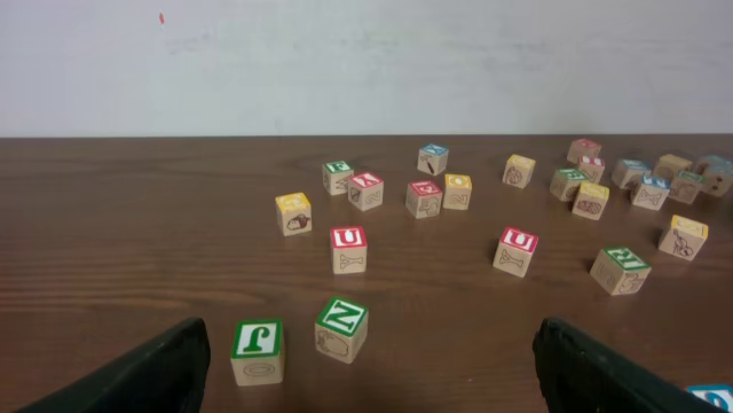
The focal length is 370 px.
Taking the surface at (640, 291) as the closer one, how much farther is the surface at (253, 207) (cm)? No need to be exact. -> 9 cm
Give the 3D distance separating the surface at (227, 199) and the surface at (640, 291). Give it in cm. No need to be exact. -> 44 cm
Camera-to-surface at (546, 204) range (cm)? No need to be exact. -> 45 cm
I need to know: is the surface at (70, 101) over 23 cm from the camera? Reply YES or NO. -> YES
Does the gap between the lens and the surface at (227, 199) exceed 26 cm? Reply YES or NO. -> YES
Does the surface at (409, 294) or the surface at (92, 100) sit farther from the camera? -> the surface at (92, 100)
